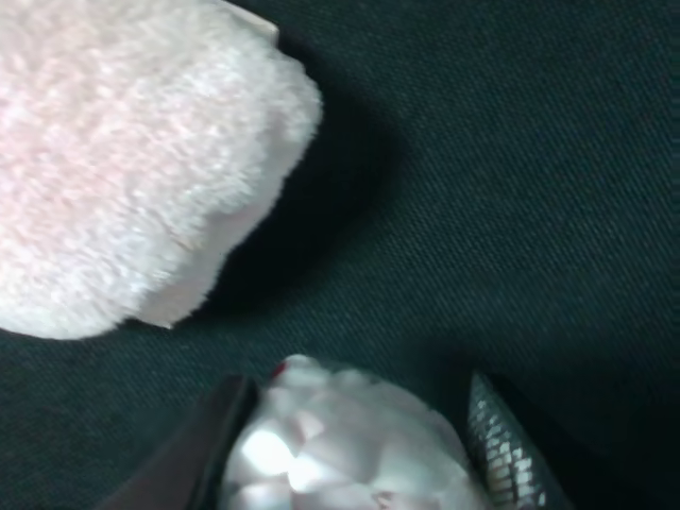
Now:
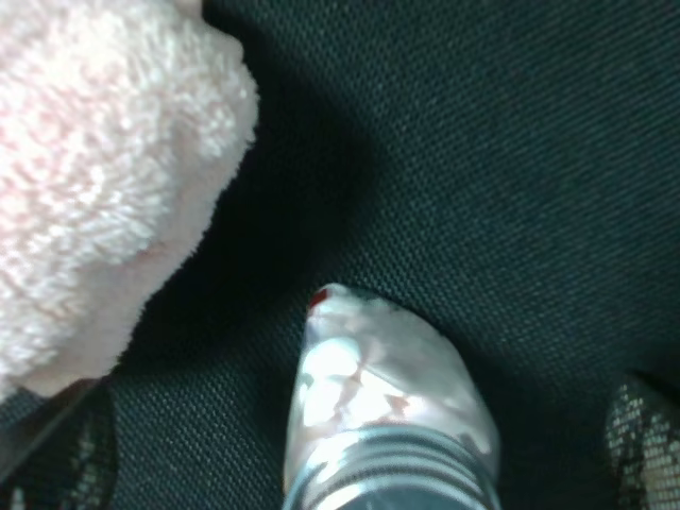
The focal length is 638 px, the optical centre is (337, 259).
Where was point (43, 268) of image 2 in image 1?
[185, 212]
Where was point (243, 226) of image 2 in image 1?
[294, 205]
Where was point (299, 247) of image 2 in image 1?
[337, 222]
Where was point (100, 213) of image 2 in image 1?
[224, 177]
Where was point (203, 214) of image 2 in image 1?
[277, 187]
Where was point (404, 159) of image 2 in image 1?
[422, 155]
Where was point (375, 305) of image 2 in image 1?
moved
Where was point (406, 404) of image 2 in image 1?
moved
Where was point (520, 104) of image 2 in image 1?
[513, 114]
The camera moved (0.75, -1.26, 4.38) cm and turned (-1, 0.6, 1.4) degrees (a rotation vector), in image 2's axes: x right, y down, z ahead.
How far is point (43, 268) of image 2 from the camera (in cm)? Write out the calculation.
In image 1: (185, 212)
Lens distortion: small
Corrected for the turn = (185, 212) rotated by (1, -0.6, -1.4) degrees = (176, 204)
Disparity in x = 176 - 43 = 133 px
Pixels from centre = 176 - 337 = -161 px
Depth = (focal length · move right - pixels from centre · move ahead) / disparity = (638 · 0.75 - (-161) · 4.38) / 133 = (478.5 - (-705.18)) / 133 = 1183.68 / 133 = 8.9 cm
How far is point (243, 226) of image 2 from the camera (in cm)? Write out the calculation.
In image 1: (294, 205)
Lens distortion: small
Corrected for the turn = (294, 205) rotated by (1, -0.6, -1.4) degrees = (286, 195)
Disparity in x = 286 - 243 = 43 px
Pixels from centre = 286 - 337 = -51 px
Depth = (focal length · move right - pixels from centre · move ahead) / disparity = (638 · 0.75 - (-51) · 4.38) / 43 = (478.5 - (-223.38)) / 43 = 701.88 / 43 = 16.3 cm
